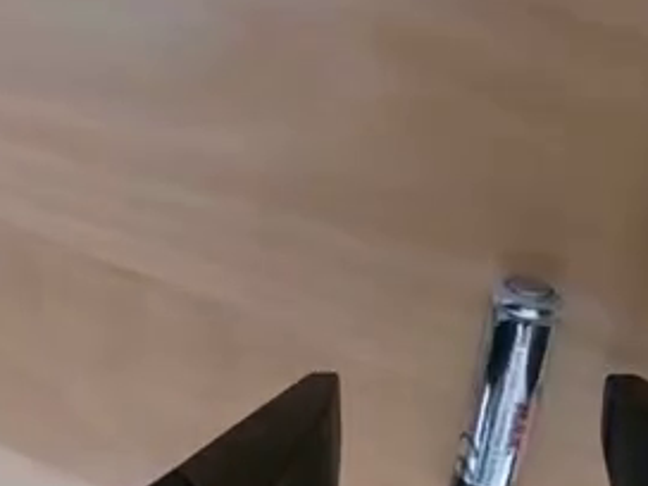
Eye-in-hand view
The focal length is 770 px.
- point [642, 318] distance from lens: 10.3 cm
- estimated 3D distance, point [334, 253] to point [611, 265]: 4.0 cm
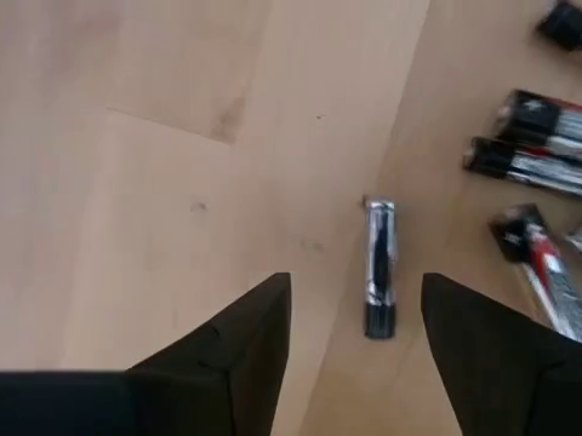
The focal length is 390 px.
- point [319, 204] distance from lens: 12.1 cm
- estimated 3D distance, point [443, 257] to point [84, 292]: 12.2 cm
